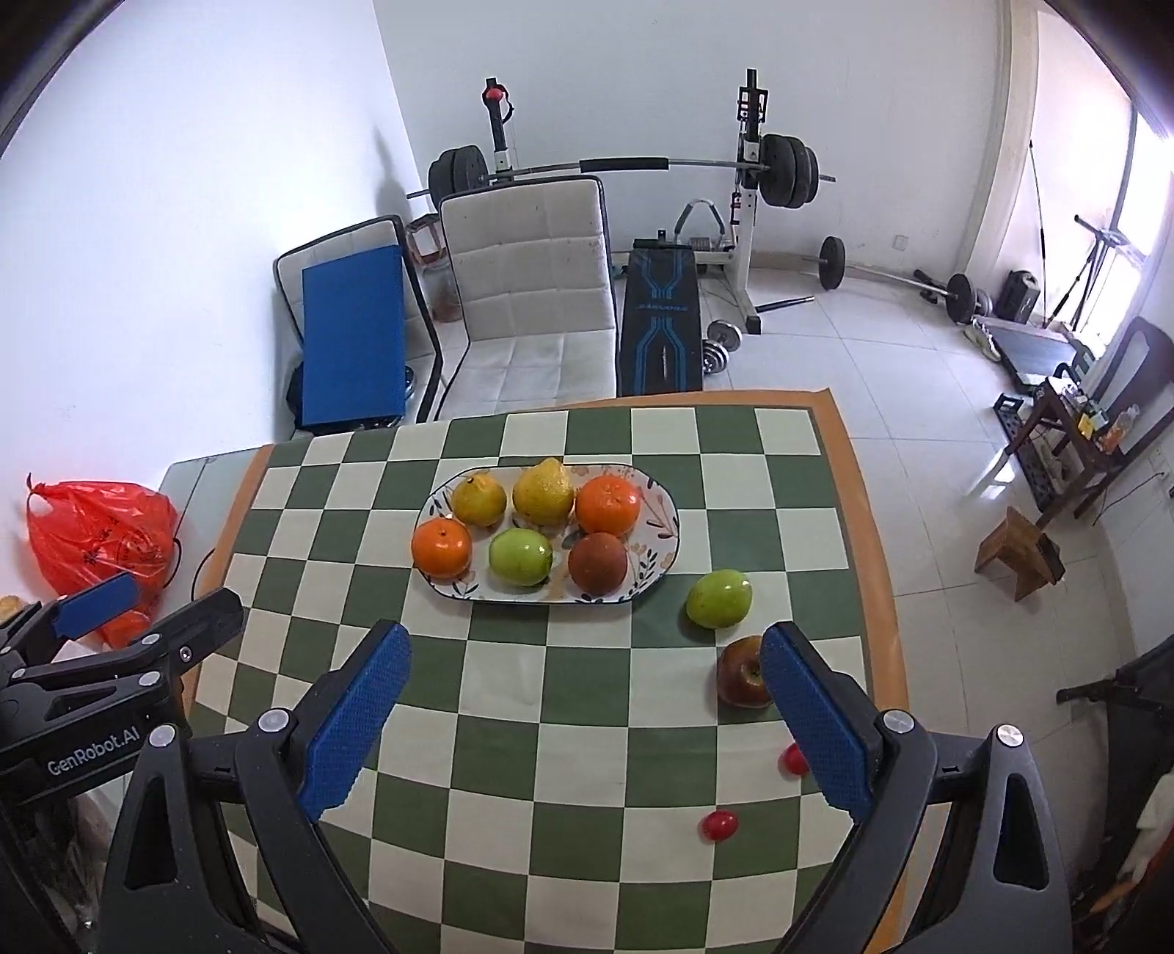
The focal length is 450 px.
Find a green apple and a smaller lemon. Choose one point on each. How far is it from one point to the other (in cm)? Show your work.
Green apple: pixel (719, 597), depth ≈ 37.3 cm
Smaller lemon: pixel (478, 498), depth ≈ 43.8 cm
Offset across the image ≈ 23.6 cm
Depth offset = 43.8 - 37.3 = 6.5 cm
Total distance = √(offset across the image² + depth offset²) = √(23.6² + 6.5²) = 24.5 cm
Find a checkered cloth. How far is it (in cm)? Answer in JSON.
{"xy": [540, 780], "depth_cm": 34.0}
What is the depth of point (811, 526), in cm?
44.4
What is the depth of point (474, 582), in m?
0.440
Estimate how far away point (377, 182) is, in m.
1.343
